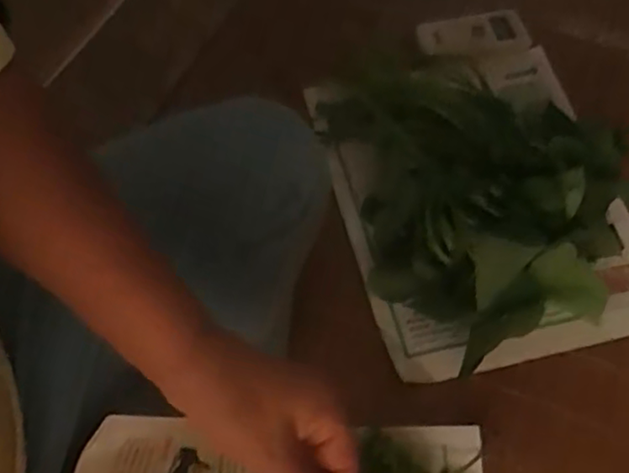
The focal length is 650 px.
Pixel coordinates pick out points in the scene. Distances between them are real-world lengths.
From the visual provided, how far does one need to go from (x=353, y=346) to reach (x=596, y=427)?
0.689ft

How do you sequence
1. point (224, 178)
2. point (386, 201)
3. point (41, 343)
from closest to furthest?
1. point (41, 343)
2. point (224, 178)
3. point (386, 201)

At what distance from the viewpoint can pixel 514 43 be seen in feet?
2.60

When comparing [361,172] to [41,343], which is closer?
[41,343]

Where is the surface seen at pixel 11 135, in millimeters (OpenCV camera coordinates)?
(-146, -48, 312)

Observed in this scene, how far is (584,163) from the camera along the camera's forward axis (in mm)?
543

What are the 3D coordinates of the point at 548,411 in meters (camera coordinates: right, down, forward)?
(0.193, 0.145, 0.541)

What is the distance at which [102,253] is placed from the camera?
0.33 metres

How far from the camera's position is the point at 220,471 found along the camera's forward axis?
47.4 centimetres

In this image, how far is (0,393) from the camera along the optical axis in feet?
1.21

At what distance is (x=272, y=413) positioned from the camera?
1.109 ft

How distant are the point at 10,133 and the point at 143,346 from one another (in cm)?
12.5

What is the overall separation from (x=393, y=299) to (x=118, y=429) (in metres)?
0.27

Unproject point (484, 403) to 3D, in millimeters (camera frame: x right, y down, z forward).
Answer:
(140, 139, 540)

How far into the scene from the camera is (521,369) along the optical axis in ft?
1.88

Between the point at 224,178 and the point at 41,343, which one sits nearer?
the point at 41,343

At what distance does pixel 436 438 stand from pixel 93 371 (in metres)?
0.28

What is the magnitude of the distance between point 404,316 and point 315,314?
7.9cm

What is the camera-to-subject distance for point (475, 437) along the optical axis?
52.5 centimetres

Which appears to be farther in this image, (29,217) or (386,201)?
(386,201)

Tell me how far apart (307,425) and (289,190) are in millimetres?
272

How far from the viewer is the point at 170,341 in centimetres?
33.9

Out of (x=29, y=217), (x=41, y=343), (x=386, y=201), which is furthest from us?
(x=386, y=201)
